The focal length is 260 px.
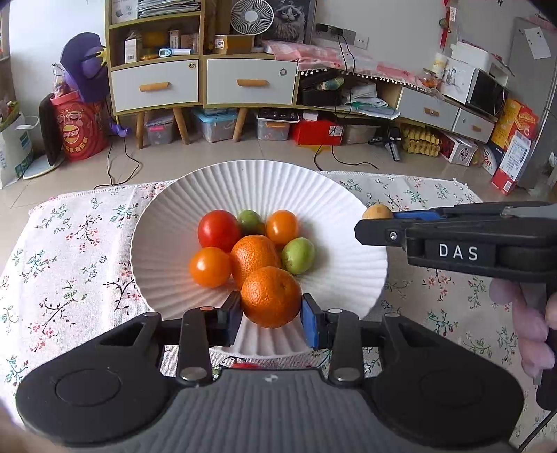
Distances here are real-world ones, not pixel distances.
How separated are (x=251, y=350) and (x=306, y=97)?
105.6 centimetres

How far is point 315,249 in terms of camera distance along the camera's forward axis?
8.89 inches

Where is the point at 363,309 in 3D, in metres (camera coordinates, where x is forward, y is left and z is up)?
(0.158, -0.060, -0.046)

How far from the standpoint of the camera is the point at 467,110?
105.8 cm

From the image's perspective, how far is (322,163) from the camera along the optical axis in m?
1.02

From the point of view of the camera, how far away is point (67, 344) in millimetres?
150

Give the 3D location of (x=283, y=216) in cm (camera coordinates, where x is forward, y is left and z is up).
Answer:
(22.2, -1.1, 1.9)

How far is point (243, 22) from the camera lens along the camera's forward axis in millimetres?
775

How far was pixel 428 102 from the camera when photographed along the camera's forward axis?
1.01 meters

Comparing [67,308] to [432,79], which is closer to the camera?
[67,308]

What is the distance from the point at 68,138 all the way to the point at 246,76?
84.6cm

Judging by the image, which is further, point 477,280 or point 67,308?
point 477,280

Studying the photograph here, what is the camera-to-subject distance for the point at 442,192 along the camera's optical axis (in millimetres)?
365

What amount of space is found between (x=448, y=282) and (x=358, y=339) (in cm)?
22.2

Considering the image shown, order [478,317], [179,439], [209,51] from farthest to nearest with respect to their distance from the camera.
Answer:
[209,51] → [478,317] → [179,439]

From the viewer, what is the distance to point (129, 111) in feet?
2.75

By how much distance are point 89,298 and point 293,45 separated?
1.11 meters

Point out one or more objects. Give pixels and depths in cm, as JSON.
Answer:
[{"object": "brown fruit", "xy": [378, 211], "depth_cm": 17.2}, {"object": "orange", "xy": [254, 254], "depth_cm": 18.2}, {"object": "red tomato", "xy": [218, 230], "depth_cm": 19.5}, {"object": "white ribbed plate", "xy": [174, 223], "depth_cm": 21.6}]
